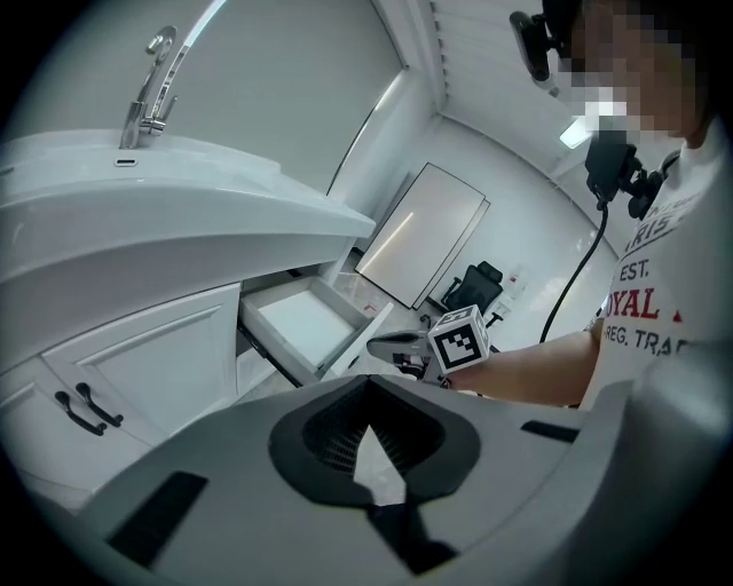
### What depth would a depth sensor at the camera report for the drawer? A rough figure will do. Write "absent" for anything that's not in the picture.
0.4 meters.

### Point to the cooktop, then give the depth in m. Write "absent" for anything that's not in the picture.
absent

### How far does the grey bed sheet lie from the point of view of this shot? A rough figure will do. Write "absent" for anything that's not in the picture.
absent

